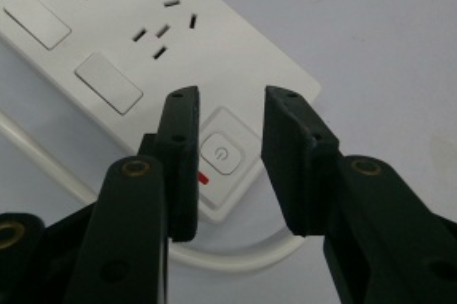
Counting items across the picture from one side, which side, left or right, should you count from for the power button at (222, 153) to be counted after the white plastic power strip?
A. right
B. left
B. left
Turn the image upside down: which of the power button at (222, 153) or the white plastic power strip would now appear lower?
A. the white plastic power strip
B. the power button
A. the white plastic power strip
Is the white plastic power strip lost if only the left half of the frame is kept?
A. yes
B. no
B. no
Scrolling through this picture from its lower end, which of the white plastic power strip or the power button at (222, 153) do you come across first?
A. the white plastic power strip
B. the power button
B. the power button
